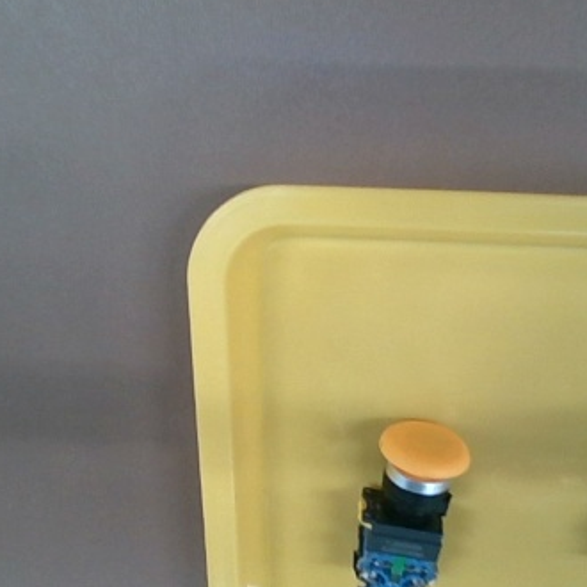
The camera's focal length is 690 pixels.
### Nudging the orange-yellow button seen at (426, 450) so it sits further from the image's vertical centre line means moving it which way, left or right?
right

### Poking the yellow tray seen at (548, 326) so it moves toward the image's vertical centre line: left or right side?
right

